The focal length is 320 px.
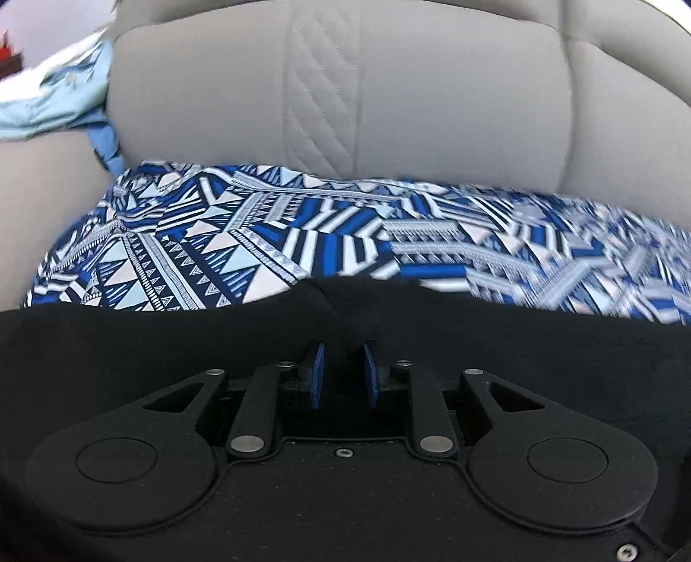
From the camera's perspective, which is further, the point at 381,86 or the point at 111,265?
the point at 381,86

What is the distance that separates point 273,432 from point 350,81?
337 mm

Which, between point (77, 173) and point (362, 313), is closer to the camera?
point (362, 313)

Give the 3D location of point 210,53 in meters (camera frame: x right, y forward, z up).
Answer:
(-0.160, 0.298, 0.263)

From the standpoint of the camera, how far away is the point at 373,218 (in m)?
0.273

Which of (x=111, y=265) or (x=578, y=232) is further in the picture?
(x=578, y=232)

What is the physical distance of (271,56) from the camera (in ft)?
0.965

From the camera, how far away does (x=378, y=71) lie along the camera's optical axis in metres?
0.295

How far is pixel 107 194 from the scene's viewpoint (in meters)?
0.317

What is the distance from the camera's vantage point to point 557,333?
0.158m

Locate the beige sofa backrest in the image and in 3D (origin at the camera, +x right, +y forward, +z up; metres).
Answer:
[345,94], at (0.002, 0.308, 0.189)

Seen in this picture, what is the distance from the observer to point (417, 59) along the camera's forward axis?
288mm

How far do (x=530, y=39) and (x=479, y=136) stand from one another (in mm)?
168

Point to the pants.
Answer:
[129, 346]

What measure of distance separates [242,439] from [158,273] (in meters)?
0.202

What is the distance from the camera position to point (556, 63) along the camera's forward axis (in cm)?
28.6

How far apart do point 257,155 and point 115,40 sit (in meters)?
0.358

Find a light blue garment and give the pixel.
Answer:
(56, 104)

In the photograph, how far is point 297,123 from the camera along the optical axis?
1.075ft

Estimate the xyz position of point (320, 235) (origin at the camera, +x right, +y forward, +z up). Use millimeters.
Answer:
(-18, 251, 29)

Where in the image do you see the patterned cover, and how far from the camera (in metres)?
(259,241), 0.247 metres
